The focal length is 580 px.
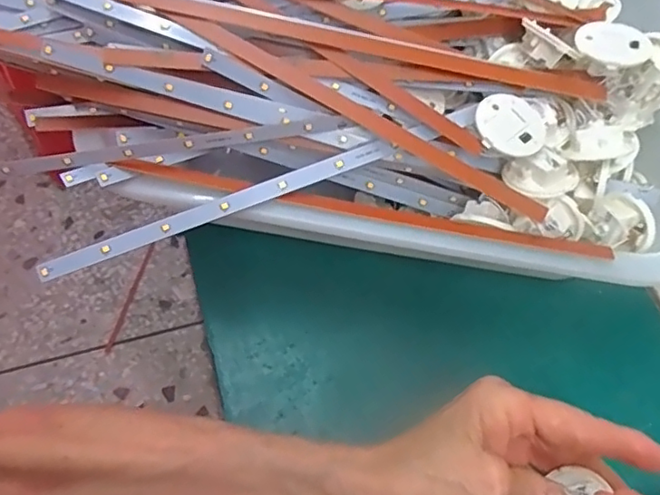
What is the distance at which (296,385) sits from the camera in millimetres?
362

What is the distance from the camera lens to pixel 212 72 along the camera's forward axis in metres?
0.309

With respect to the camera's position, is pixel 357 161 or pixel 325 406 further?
pixel 325 406

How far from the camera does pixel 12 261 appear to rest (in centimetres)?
121.7

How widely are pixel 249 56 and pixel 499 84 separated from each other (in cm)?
14.0

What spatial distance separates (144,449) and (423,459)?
14.3 cm

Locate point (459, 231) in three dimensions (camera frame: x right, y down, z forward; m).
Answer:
(0.070, -0.009, 0.317)

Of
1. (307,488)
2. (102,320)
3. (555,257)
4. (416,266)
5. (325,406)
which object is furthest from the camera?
(102,320)

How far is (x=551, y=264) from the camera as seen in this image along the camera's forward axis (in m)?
0.313

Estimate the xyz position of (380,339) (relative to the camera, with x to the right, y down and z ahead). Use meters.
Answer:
(0.033, 0.061, 0.384)

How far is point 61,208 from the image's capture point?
1265 millimetres

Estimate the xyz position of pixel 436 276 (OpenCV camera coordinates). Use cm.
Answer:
(7.3, 2.0, 40.3)

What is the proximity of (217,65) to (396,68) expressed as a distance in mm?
99

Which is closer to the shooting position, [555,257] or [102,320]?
[555,257]

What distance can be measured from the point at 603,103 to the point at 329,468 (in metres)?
0.250

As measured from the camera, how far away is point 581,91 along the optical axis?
1.071 ft

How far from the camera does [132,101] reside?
1.031ft

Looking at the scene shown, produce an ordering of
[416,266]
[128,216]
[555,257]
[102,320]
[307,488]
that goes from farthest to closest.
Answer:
1. [128,216]
2. [102,320]
3. [416,266]
4. [555,257]
5. [307,488]

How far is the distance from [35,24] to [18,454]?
0.236m

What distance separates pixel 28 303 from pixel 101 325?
0.164 meters

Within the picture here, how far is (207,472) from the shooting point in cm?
29.0

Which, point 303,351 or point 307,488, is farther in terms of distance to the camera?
point 303,351

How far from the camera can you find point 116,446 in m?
0.298
